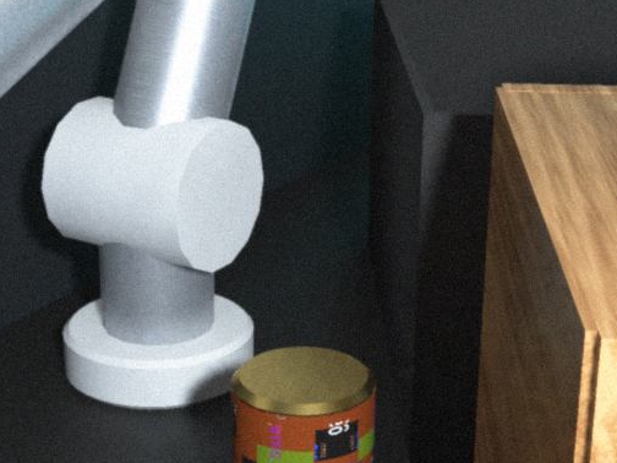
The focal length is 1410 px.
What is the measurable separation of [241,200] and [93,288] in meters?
0.23

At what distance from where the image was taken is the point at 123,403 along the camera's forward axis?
91.7 cm

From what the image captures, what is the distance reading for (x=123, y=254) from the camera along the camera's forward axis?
911 mm

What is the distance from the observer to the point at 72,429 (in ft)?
2.93

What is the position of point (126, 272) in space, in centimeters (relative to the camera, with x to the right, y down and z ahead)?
(-11.7, 2.6, 91.5)

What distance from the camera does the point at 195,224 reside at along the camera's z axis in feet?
2.90

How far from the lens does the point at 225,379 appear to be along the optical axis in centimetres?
93.1

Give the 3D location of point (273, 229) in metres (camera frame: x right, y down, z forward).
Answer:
(-0.030, -0.002, 1.237)

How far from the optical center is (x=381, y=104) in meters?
1.06

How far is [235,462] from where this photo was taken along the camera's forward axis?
0.72m

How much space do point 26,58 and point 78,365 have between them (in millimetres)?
277

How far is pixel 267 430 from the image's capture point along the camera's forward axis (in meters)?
0.70

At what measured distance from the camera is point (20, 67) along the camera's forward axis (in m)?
0.71

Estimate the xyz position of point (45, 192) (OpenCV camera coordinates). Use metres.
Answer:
(-0.169, -0.025, 0.916)
